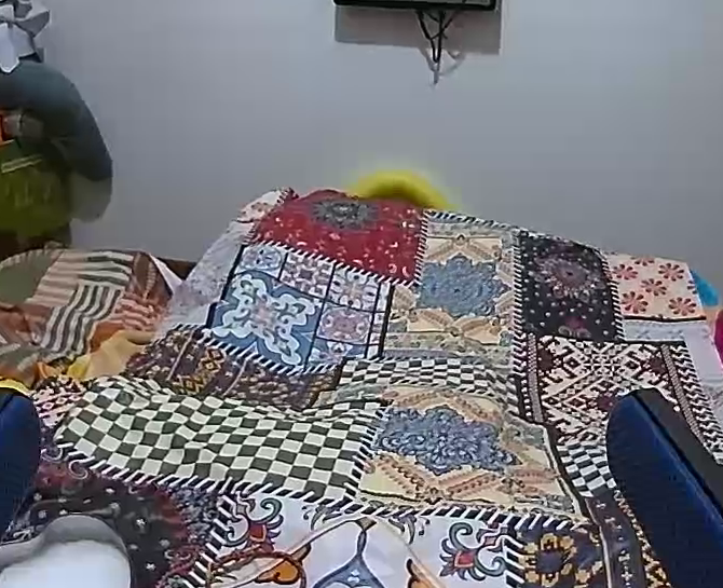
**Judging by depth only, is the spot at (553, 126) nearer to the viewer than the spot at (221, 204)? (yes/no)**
yes

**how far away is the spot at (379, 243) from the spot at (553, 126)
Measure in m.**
~0.83 meters

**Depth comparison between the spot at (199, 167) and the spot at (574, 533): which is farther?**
the spot at (199, 167)

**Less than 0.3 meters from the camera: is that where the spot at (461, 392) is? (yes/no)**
no

